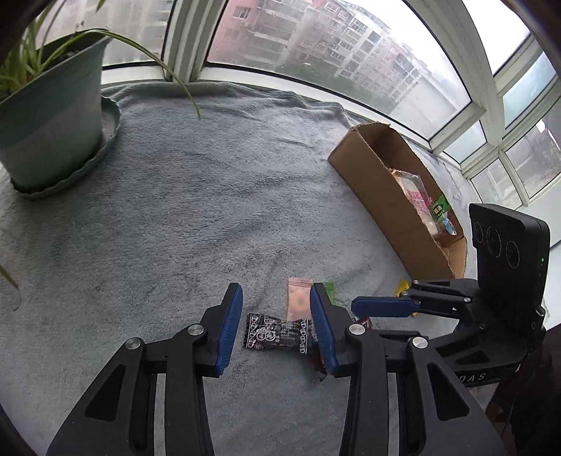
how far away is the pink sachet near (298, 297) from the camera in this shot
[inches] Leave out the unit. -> 6.8
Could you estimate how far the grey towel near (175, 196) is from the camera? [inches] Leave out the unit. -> 6.7
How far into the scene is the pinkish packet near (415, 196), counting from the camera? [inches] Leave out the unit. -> 10.7
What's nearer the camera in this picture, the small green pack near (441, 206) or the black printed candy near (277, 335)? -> black printed candy
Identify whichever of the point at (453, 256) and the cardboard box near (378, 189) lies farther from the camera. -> point at (453, 256)
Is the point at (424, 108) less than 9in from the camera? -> No
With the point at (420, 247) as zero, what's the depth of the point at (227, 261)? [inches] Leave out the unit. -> -2.3
